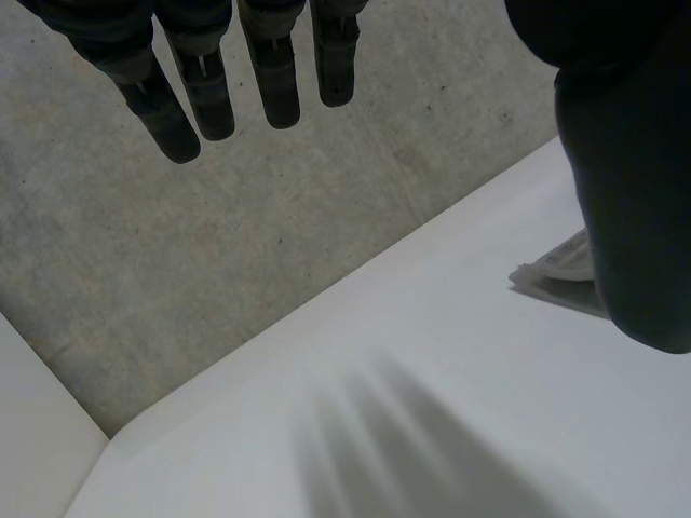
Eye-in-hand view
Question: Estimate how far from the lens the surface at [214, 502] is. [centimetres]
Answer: Roughly 31 centimetres from the viewpoint.

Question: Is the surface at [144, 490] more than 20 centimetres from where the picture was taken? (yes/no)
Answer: yes

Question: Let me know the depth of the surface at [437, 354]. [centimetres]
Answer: The camera is 33 centimetres from the surface at [437, 354].

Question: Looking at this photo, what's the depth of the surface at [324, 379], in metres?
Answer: The camera is 0.40 metres from the surface at [324, 379].

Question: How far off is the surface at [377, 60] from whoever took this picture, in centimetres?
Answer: Somewhere near 64 centimetres.

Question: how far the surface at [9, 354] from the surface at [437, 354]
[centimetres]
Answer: About 52 centimetres apart.

